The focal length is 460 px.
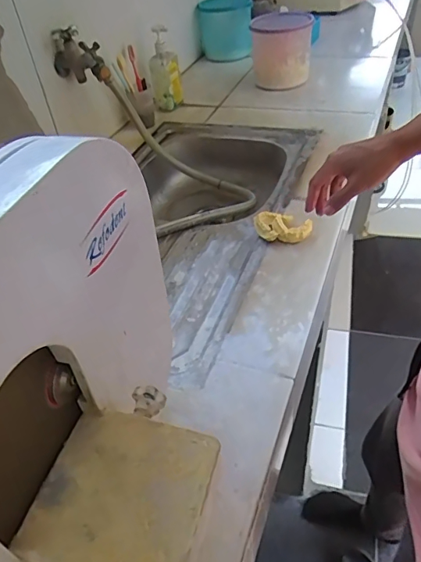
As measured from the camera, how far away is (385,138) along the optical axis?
0.56 m

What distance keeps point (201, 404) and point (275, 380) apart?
99mm

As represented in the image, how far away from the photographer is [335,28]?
178.9 cm

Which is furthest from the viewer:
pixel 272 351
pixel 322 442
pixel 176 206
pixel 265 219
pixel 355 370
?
pixel 355 370

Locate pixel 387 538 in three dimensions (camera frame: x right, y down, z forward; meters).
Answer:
(0.434, 0.632, 1.119)

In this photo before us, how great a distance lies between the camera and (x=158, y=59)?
3.803 feet

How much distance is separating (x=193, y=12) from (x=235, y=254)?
42.74 inches

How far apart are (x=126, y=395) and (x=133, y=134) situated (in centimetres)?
90.4

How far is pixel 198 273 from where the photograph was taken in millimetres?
744

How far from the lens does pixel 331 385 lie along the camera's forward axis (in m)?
1.53

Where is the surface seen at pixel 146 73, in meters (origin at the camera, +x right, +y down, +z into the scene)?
(-0.164, -0.527, 1.174)

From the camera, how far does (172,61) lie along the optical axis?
3.834 feet

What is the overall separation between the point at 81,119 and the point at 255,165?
1.368ft

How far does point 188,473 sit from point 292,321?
350mm

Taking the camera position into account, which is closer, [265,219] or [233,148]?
[265,219]

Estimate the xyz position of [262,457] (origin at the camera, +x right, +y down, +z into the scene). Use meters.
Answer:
(0.058, 0.195, 0.502)

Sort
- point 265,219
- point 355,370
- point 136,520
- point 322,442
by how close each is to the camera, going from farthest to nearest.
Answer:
point 355,370 > point 322,442 > point 265,219 > point 136,520

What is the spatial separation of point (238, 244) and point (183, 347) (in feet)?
0.79

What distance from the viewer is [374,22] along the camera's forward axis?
1.88 m

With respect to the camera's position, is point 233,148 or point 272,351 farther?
point 233,148

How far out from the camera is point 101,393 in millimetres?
361

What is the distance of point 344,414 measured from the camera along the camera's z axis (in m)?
1.44

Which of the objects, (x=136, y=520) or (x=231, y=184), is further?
(x=231, y=184)
